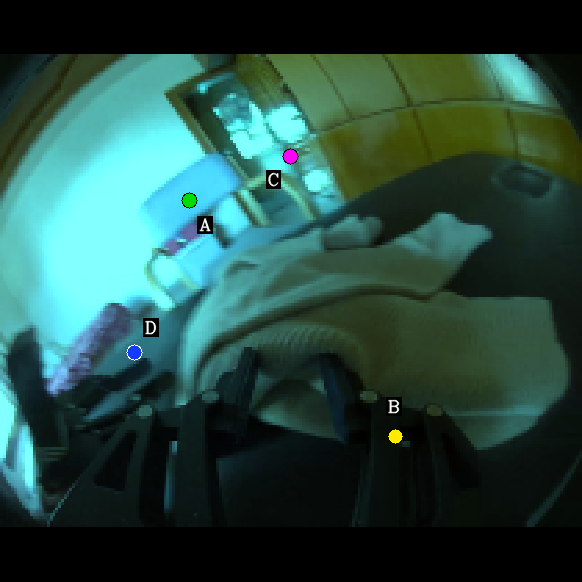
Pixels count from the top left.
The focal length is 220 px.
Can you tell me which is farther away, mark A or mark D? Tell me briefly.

Mark A, by depth.

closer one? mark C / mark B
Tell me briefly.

That would be mark B.

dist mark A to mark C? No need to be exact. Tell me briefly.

2005 millimetres or so.

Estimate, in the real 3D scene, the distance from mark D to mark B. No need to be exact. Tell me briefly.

About 618 millimetres.

